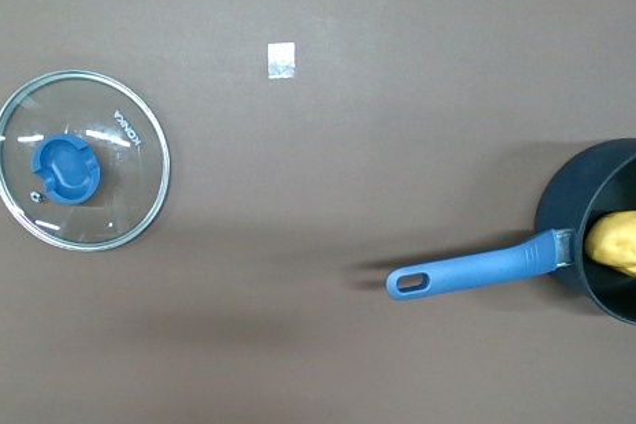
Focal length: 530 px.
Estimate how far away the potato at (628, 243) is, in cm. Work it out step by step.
Physical span ≈ 5.8 cm
Edge pixels: (628, 211), (628, 275)
Apparent span = 275 - 211 = 64 px
Depth = focal length × physical span / apparent span = 530 × 5.8 / 64 = 48.0 cm
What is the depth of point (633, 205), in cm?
51.5
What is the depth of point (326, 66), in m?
0.492
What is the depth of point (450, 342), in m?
0.570
